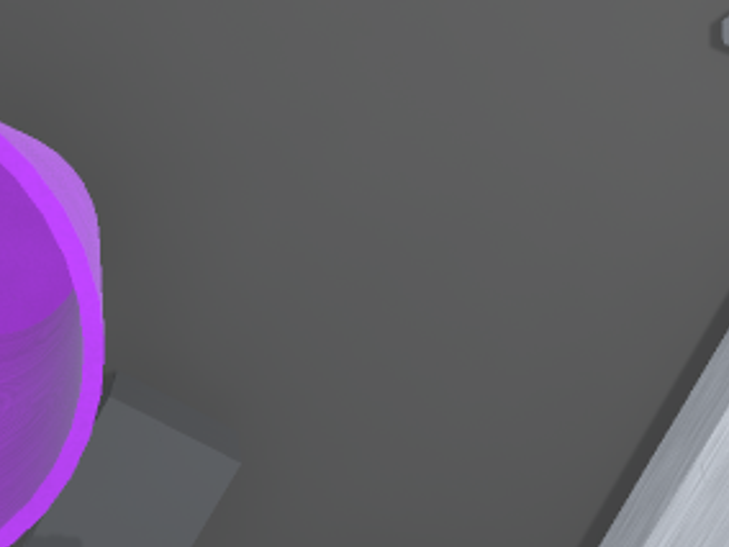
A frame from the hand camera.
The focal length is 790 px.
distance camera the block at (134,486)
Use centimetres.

Roughly 19.5 cm.

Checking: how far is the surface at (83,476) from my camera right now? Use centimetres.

That's 19.1 cm.

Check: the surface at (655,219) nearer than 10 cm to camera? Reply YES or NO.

NO

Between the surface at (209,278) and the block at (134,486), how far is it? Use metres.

~0.057 m

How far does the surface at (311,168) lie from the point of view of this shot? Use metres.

The surface at (311,168) sits about 0.208 m away.

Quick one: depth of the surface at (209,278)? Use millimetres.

Looks like 208 mm.

